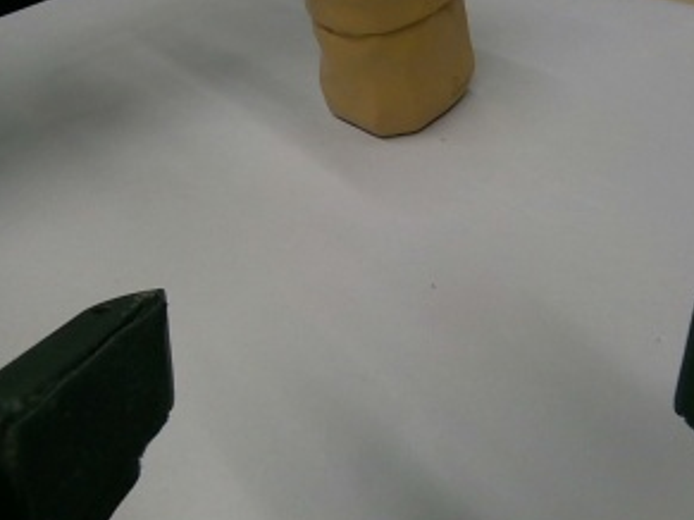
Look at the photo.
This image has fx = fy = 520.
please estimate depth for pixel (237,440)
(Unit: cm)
18.0 cm
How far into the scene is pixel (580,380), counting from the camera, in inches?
6.7 in
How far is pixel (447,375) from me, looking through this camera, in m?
0.181 m
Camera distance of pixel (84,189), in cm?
29.7 cm
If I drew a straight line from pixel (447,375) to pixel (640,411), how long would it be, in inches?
2.4 in
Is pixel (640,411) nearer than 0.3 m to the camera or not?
yes
